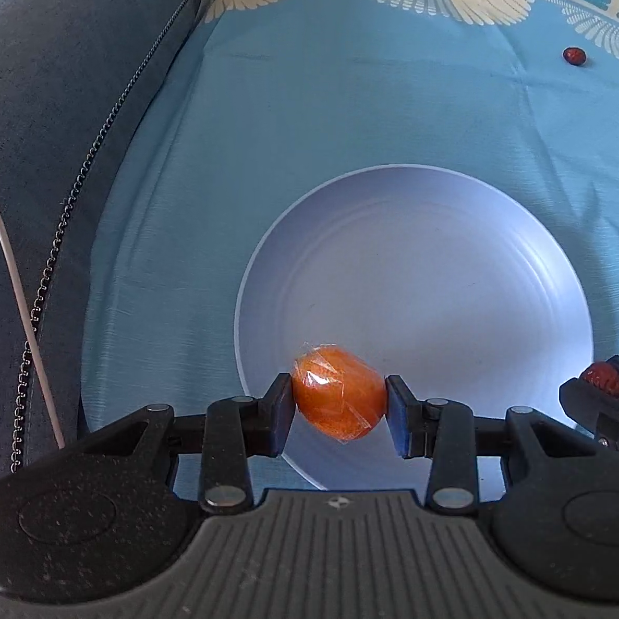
The distance between the camera and the plastic-wrapped orange fruit comes out to 13.1 cm.
The distance between the camera and the date comes out to 13.5 cm.
The distance between the camera and the pale blue plate comes out to 22.3 cm.
The real width of the plastic-wrapped orange fruit is roughly 3.8 cm.
The pale blue plate at (431, 265) and the date at (604, 378) are 11.8 cm apart.
